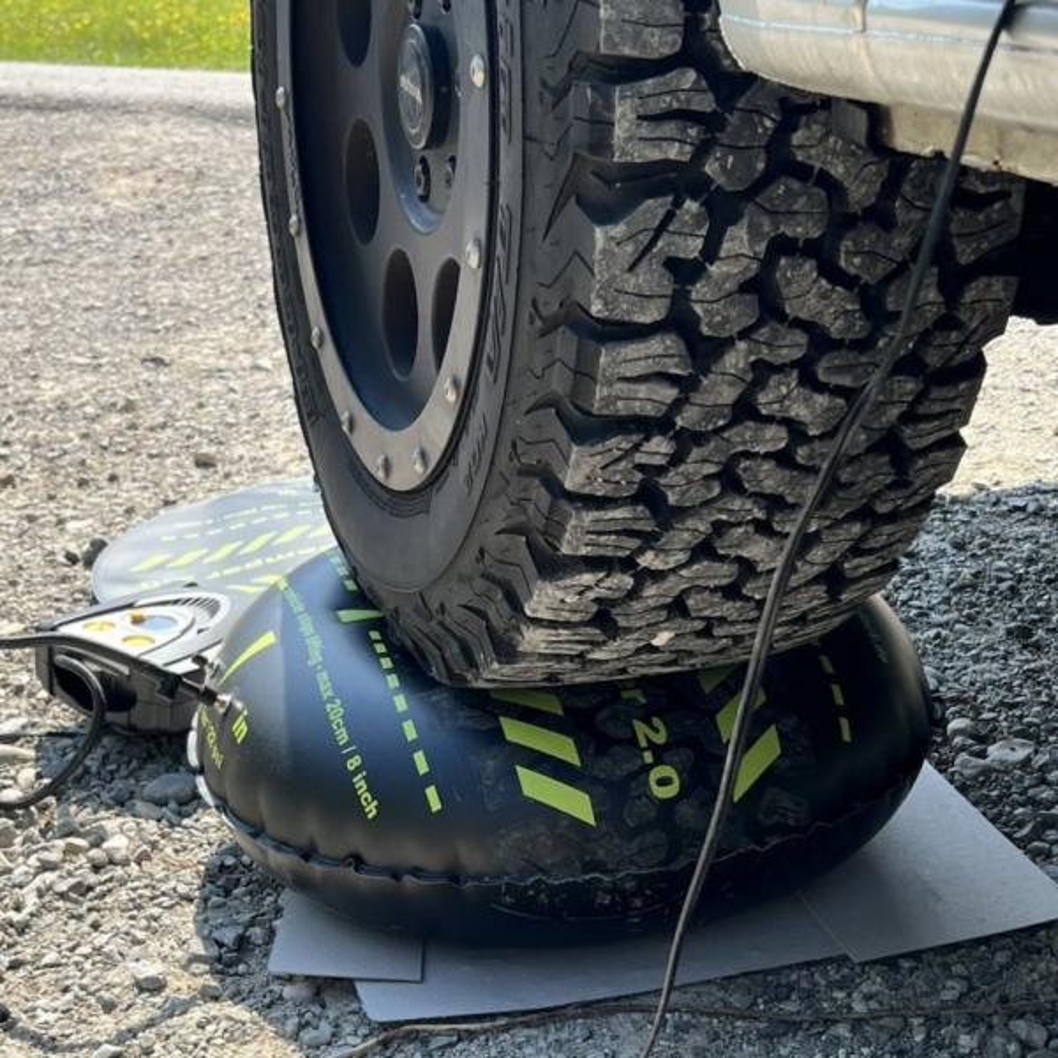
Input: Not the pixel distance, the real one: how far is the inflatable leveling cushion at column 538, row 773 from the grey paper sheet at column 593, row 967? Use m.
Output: 0.149 meters.
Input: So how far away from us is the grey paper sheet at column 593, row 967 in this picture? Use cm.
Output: 175.0 centimeters.
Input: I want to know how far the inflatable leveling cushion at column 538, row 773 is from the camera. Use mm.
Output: 1717 millimeters.
